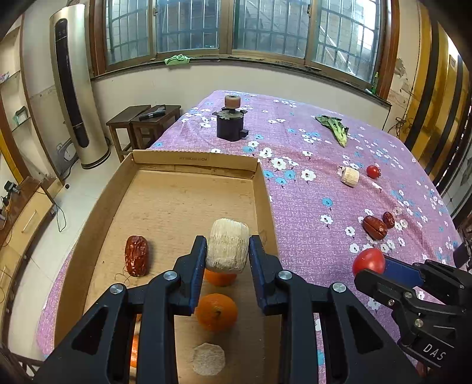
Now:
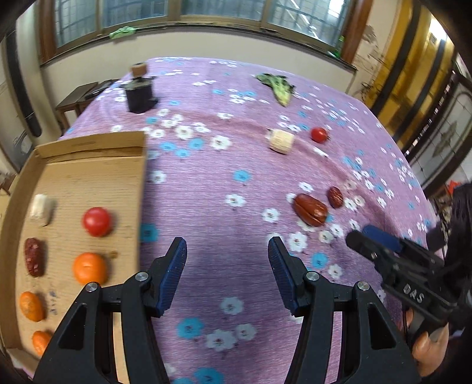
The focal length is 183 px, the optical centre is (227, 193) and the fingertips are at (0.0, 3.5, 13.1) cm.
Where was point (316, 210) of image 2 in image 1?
[380, 226]
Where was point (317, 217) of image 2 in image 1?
[381, 231]
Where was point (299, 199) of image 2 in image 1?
[368, 220]
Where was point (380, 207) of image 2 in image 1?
[418, 228]
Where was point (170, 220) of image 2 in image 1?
[283, 232]
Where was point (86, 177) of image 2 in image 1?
[195, 189]
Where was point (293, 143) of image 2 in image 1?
[358, 178]
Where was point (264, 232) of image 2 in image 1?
[348, 242]
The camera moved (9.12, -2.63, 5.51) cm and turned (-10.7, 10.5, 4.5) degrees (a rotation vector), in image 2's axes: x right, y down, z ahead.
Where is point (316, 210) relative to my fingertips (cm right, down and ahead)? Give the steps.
Match in image 1: (380, 226)
Lens distortion: too large to triangulate
Depth by eye ≈ 18.5 cm
Right of the camera ≈ 10.0 cm
Down from the camera ≈ 1.8 cm
From the fingertips = (right, down, depth) − fingertips = (10.0, 1.8, 18.5) − (0.0, 3.5, 13.1) = (10.0, -1.7, 5.4) cm
Between the fingers? no
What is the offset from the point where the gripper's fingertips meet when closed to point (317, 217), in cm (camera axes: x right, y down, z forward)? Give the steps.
Match in image 1: (381, 231)
Lens distortion: too large to triangulate
Depth by eye ≈ 18.3 cm
Right of the camera ≈ 10.0 cm
Down from the camera ≈ 2.6 cm
From the fingertips = (right, down, depth) − fingertips = (10.0, 2.6, 18.3) − (0.0, 3.5, 13.1) = (10.0, -0.9, 5.2) cm
Between the fingers? no
